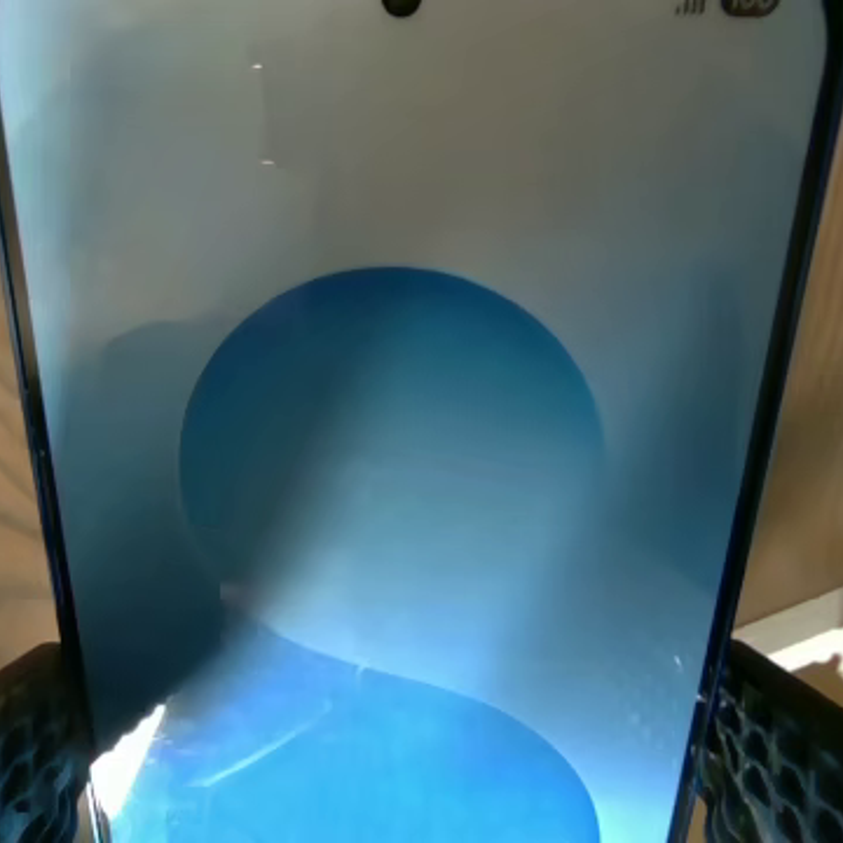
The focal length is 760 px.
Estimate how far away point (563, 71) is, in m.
0.065
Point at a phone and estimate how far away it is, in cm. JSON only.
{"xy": [408, 230], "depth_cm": 7.0}
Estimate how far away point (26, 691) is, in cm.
8.5
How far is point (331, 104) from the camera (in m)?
0.067
